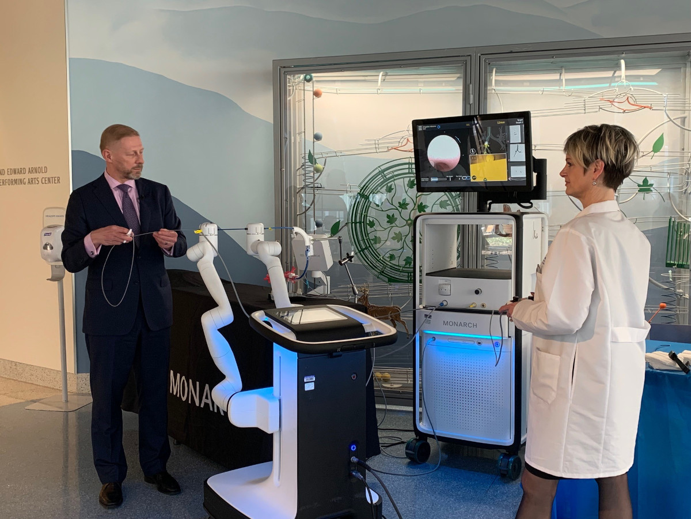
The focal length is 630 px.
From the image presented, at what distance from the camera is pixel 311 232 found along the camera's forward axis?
441 cm

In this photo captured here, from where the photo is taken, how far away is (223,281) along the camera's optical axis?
3.66 metres

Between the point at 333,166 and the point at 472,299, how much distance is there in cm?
169

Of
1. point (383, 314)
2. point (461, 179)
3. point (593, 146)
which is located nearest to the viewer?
point (593, 146)

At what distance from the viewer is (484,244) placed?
4.11 meters

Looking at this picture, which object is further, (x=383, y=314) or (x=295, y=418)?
(x=383, y=314)

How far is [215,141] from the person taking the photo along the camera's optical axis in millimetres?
4824

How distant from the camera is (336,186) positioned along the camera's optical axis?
4383 millimetres

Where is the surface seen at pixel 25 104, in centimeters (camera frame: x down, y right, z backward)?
(-116, -240, -469)

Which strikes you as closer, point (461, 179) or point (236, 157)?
point (461, 179)

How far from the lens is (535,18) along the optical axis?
14.7 ft

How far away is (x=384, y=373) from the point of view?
430 cm

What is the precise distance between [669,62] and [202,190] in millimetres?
3318

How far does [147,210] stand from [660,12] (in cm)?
368

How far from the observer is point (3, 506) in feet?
9.17

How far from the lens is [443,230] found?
340 cm

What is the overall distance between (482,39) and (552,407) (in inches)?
134

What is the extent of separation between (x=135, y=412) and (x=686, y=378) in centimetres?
317

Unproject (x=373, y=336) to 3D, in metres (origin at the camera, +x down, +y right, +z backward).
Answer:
(0.25, 0.09, -2.05)

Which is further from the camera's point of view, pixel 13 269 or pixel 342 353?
pixel 13 269

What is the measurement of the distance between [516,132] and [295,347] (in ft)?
5.51

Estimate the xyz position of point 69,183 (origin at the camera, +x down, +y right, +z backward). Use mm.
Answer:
(-542, -1974, -4480)

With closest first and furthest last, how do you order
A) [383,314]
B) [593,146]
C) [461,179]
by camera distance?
[593,146] < [461,179] < [383,314]
